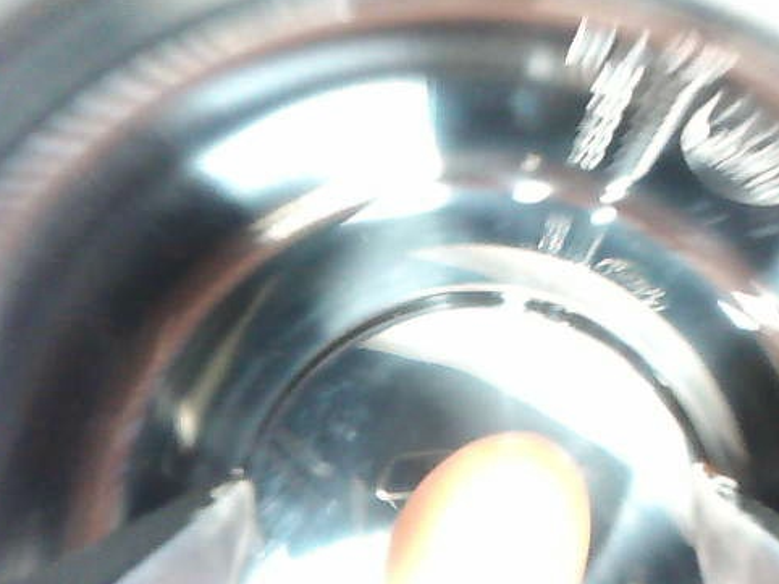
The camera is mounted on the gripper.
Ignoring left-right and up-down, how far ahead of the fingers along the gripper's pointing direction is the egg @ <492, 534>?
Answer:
2 centimetres
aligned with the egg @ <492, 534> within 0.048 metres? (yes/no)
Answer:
yes
